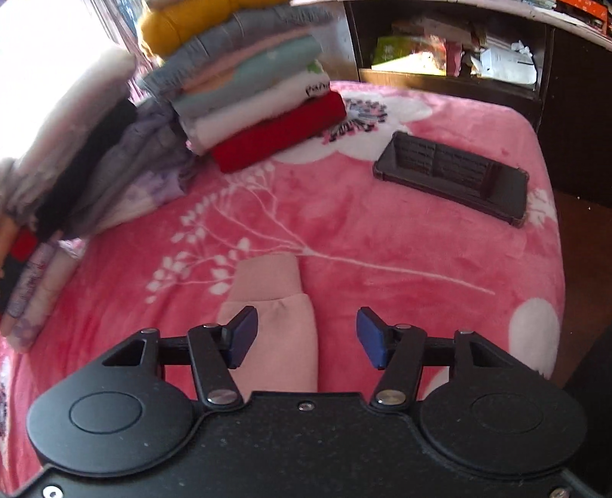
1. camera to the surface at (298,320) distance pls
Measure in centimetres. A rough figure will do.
Approximately 20 cm.
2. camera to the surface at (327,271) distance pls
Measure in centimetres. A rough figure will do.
Approximately 23 cm.
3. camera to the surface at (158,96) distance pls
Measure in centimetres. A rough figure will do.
Approximately 22 cm.
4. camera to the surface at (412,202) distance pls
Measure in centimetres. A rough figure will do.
Approximately 25 cm.
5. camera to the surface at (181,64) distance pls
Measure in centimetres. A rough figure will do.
Approximately 21 cm.
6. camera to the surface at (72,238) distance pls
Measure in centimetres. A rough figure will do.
Approximately 31 cm.
